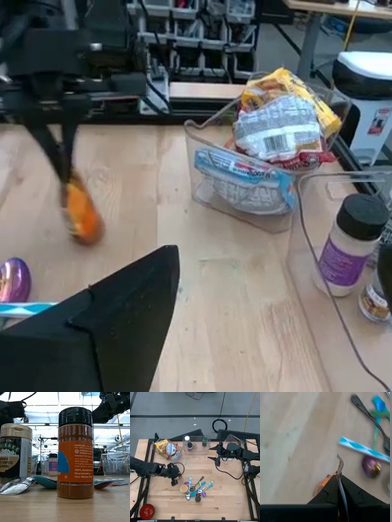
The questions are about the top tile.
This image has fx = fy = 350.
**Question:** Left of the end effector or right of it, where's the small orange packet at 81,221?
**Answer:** Left for the small orange packet at 81,221.

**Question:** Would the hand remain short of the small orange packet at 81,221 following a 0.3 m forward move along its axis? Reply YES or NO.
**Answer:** NO

